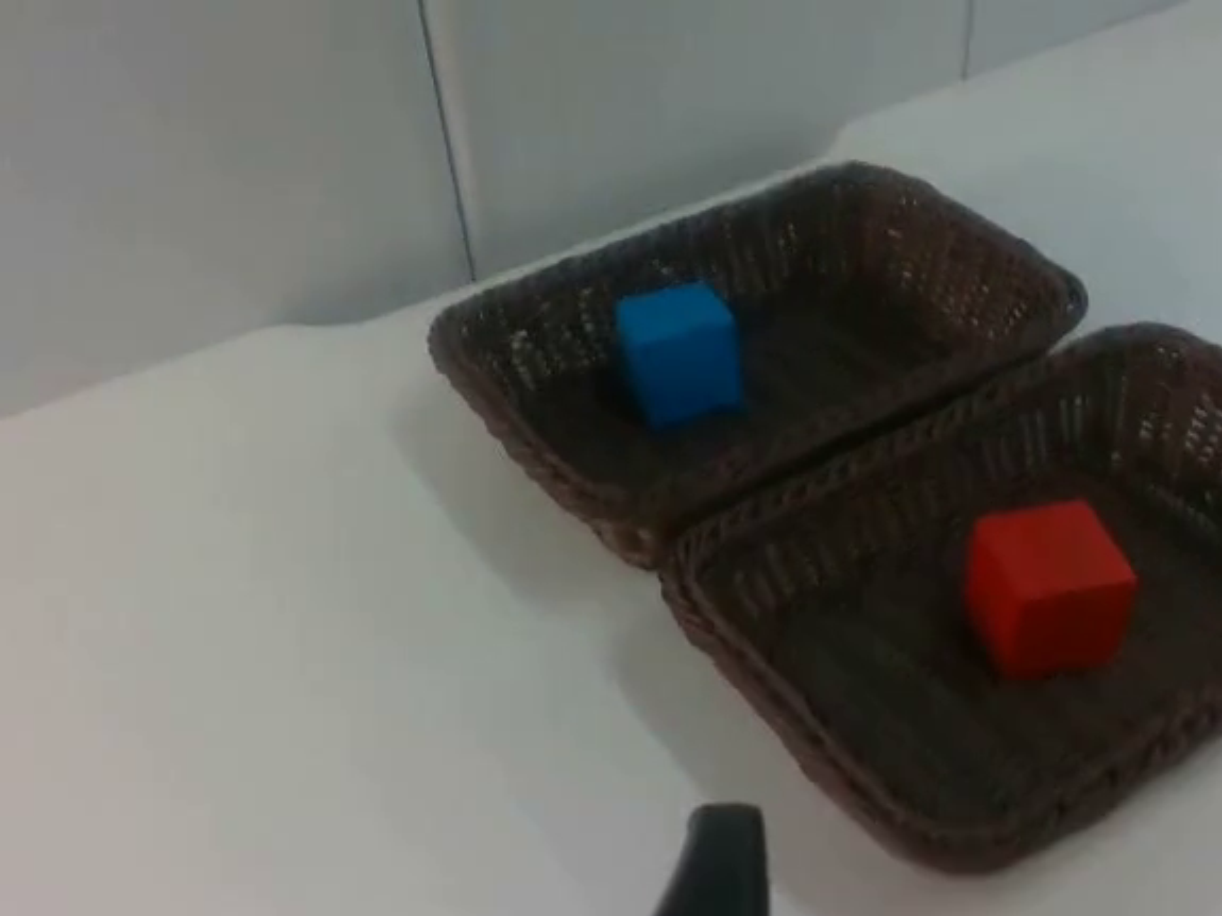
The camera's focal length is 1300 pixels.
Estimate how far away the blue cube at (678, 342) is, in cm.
65.5
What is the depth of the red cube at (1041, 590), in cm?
53.1
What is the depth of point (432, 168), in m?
0.775
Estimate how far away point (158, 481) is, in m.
0.675
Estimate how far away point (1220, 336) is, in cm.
72.6
